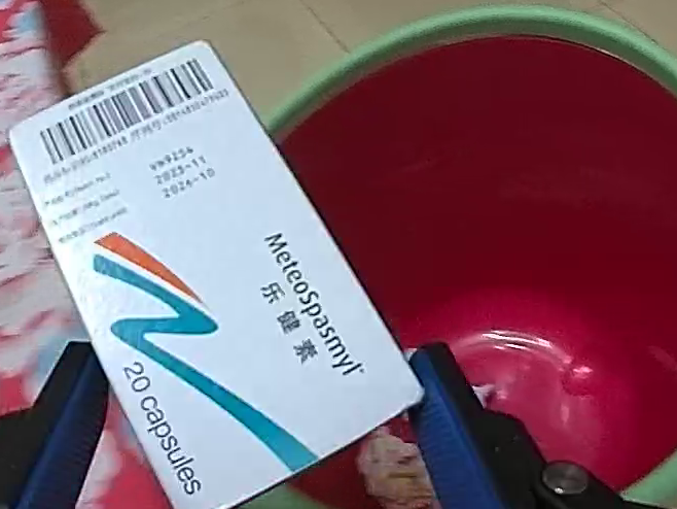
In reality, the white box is 47 mm wide.
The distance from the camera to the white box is 109 mm.
